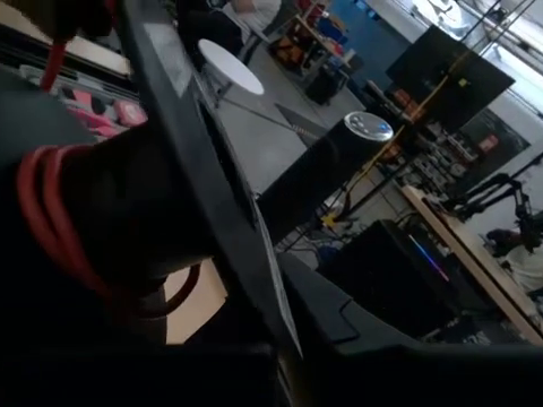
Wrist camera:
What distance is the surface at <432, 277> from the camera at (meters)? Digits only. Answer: 1.973
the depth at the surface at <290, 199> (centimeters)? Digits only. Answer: 102.3
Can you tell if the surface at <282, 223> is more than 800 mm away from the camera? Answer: yes
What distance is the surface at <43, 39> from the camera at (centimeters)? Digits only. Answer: 54.8
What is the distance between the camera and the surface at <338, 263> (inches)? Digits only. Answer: 82.7
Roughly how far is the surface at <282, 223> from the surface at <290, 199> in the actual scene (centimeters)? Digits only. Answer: 7.9
